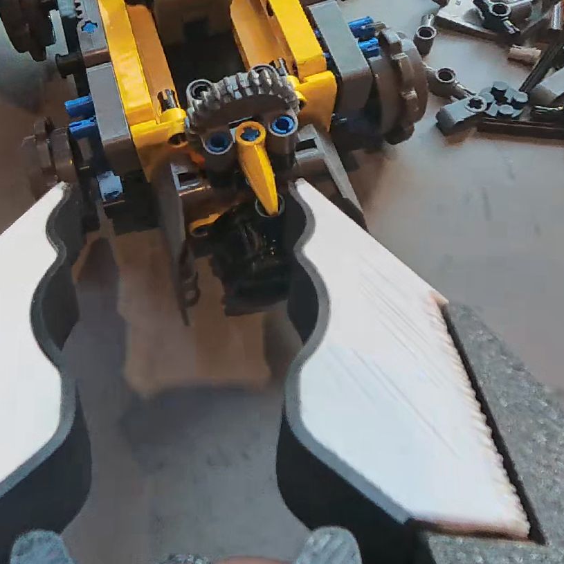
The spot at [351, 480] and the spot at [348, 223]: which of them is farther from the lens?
the spot at [348, 223]
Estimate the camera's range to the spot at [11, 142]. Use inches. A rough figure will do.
8 inches
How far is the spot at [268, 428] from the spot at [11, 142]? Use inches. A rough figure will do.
6 inches
